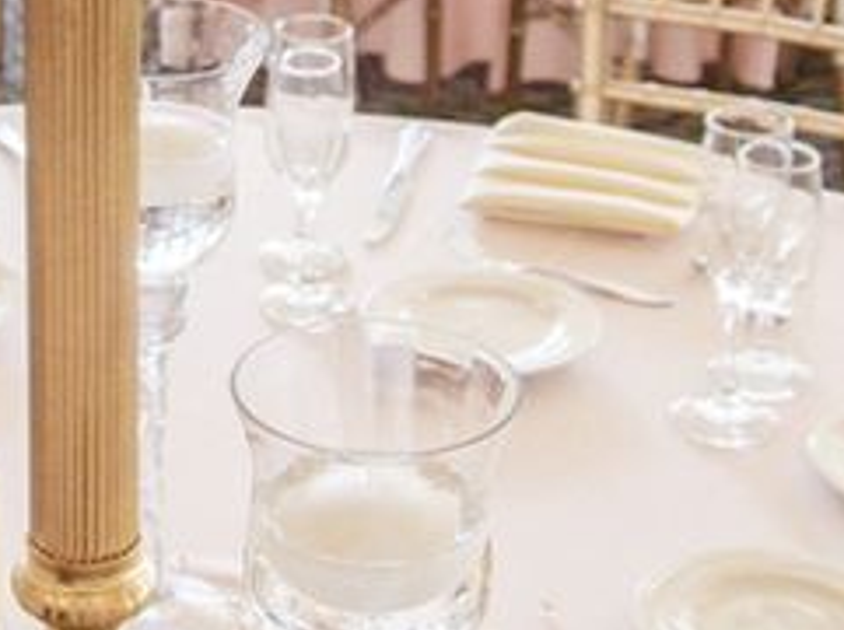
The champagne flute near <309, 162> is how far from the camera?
That's 220 centimeters.

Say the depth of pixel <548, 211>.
It's roughly 229 centimeters from the lens.

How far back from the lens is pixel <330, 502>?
Roughly 155 centimeters from the viewpoint.

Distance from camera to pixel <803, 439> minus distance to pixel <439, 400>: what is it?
Something like 37 centimeters.

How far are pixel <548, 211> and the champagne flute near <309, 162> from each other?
Around 17 centimeters, point to point.

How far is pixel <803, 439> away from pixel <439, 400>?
About 44 centimeters apart.

